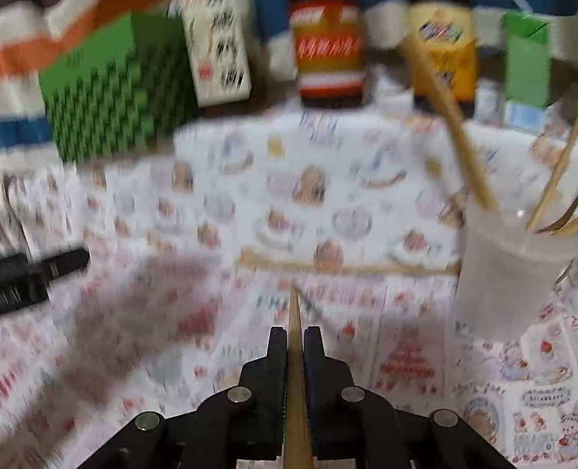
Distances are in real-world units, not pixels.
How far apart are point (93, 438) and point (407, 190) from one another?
320mm

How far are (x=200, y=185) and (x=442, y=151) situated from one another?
226 mm

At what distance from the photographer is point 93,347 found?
0.742 feet

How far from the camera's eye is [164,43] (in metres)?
0.23

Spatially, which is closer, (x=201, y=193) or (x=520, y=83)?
(x=520, y=83)

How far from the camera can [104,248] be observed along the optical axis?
15.20 inches

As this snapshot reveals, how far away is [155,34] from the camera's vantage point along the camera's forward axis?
0.22 metres

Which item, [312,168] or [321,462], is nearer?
[321,462]

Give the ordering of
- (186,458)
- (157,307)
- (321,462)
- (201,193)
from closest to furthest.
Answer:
(186,458) < (321,462) < (157,307) < (201,193)

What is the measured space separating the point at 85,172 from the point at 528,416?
51.3 cm

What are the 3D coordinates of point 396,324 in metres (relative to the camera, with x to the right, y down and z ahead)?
(0.087, 0.072, 0.224)

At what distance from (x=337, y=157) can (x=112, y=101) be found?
0.22 m

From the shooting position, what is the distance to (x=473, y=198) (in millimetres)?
185

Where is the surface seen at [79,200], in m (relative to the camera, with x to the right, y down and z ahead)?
(-0.296, -0.054, 0.347)

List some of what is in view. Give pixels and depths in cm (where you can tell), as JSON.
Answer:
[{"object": "green carton", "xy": [525, 59]}, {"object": "wooden chopstick", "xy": [296, 398]}, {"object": "translucent plastic cup", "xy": [508, 281], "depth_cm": 16.0}]

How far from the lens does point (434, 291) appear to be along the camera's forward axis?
0.25 m

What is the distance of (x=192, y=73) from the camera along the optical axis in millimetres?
280

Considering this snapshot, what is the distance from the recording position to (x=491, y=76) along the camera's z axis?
0.25 metres
